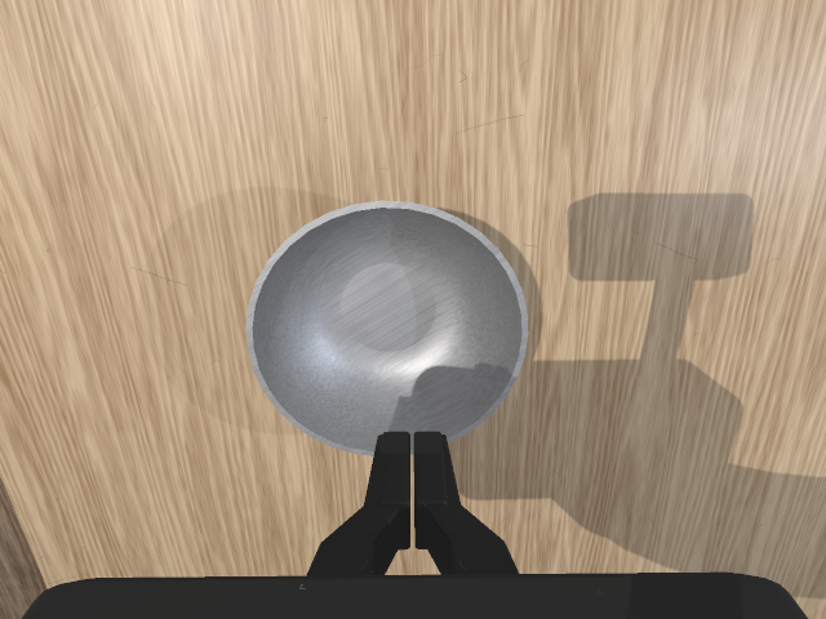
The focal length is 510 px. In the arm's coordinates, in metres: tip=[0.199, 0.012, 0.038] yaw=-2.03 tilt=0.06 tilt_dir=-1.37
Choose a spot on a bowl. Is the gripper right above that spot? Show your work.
Bowl: pixel (386, 325)
Going straight down, the gripper lands at: (399, 299)
Offset right in the picture ≈ -0.008 m
Offset up in the picture ≈ -0.015 m
Picture right, in the arm's axes = (cos(yaw), sin(yaw)) = (cos(-2.03), sin(-2.03)) = (-0.443, -0.896)
Picture up, in the arm's axes = (-sin(yaw), cos(yaw)) = (0.896, -0.443)
Move = offset right * picture right + offset up * picture up = -0.008 * (-0.443, -0.896) + (-0.015) * (0.896, -0.443) = (-0.010, 0.014) m
Goal = tip + move = (0.199, 0.012) + (-0.010, 0.014) = (0.189, 0.026) m
Distance to move = sqrt((-0.010)^2 + 0.014^2) = 0.017 m
Lined up (within 0.02 m)? 0.017 < 0.02, so yes
